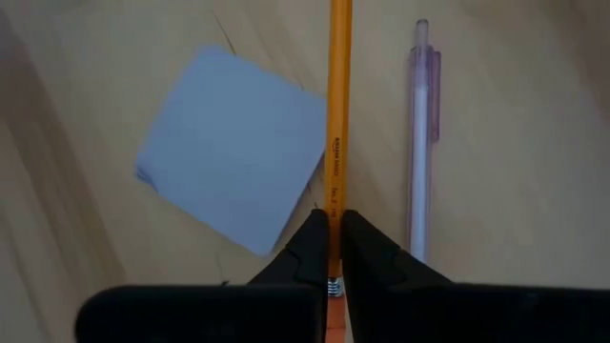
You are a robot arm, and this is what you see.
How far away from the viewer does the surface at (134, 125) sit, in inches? approximately 5.9 inches
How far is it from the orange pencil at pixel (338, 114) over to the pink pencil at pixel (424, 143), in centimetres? approximately 5.9 centimetres
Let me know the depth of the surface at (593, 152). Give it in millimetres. approximately 136 millimetres
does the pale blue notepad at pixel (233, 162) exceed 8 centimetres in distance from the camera yes
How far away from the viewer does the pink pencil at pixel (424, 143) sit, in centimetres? approximately 13.7 centimetres
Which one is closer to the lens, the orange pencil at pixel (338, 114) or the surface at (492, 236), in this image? the orange pencil at pixel (338, 114)
